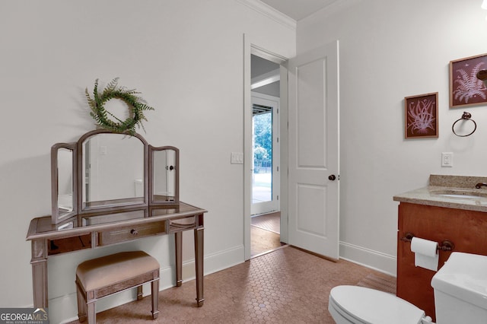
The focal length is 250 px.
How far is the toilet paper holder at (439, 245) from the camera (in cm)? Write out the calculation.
Opposite edges: (402, 237), (453, 247)
Real span ≈ 29.3 cm
Span in the image = √((453 - 402)² + (247 - 237)²) = 52 px
Distance = focal length · real span / span in the image = 250 · 29.3 / 52 = 140.9 cm
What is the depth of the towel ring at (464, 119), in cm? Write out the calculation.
Opposite edges: (464, 111), (464, 137)
Real span ≈ 20.6 cm
Span in the image = 137 - 111 = 26 px
Distance = focal length · real span / span in the image = 250 · 20.6 / 26 = 198.1 cm
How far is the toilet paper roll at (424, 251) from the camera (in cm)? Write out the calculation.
Opposite edges: (413, 236), (436, 271)
Real span ≈ 23.6 cm
Span in the image = √((436 - 413)² + (271 - 236)²) = 42 px
Distance = focal length · real span / span in the image = 250 · 23.6 / 42 = 140.5 cm
